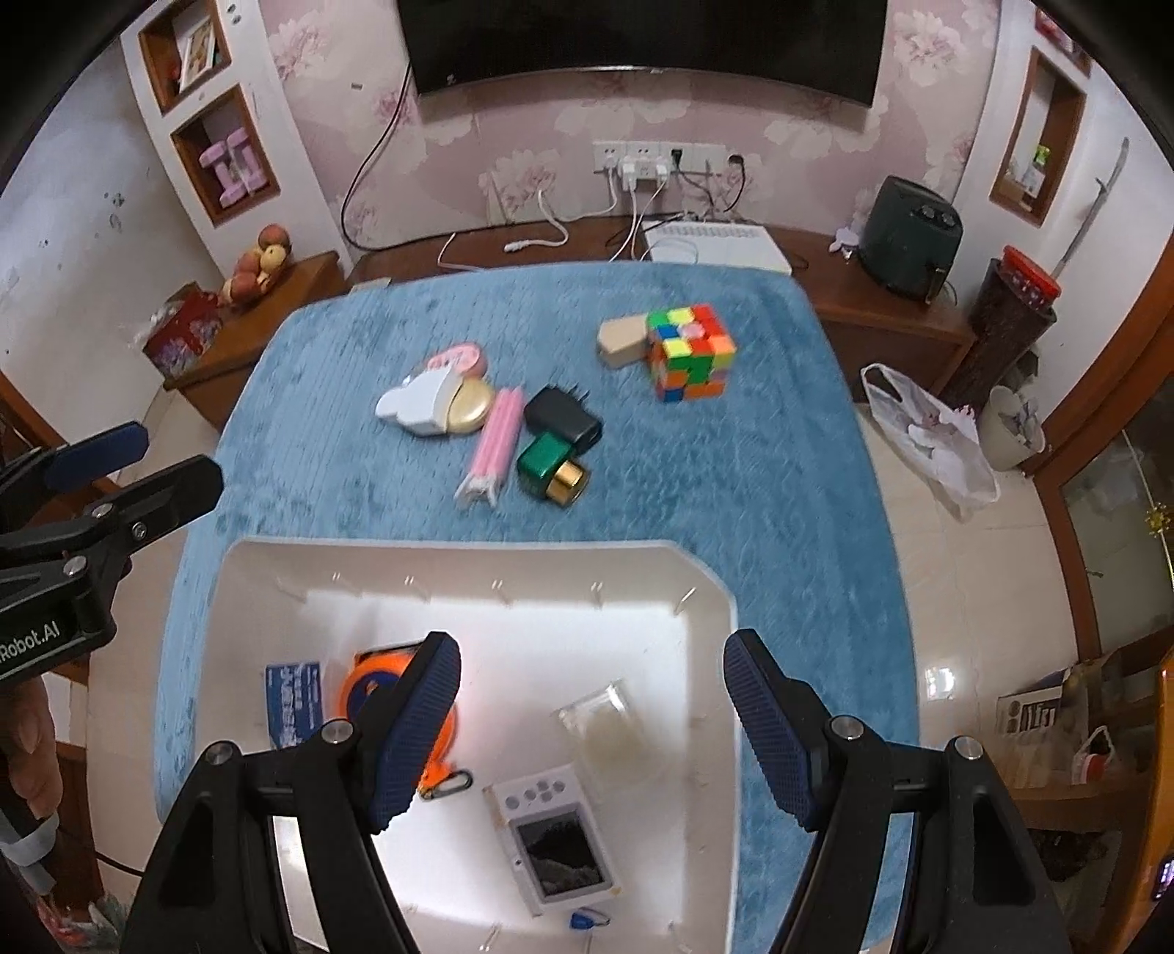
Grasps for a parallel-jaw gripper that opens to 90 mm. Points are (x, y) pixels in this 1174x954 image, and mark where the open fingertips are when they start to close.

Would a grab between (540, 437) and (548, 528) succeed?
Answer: Yes

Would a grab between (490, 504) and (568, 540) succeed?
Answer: No

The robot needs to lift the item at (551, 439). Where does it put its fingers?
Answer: [[519, 517], [583, 441]]

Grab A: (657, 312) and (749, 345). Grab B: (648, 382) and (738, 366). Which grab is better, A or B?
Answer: B

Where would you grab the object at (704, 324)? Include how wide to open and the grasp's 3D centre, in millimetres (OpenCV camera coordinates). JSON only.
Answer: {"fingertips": [[633, 359], [738, 357]], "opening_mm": 87, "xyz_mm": [75, -130, 345]}

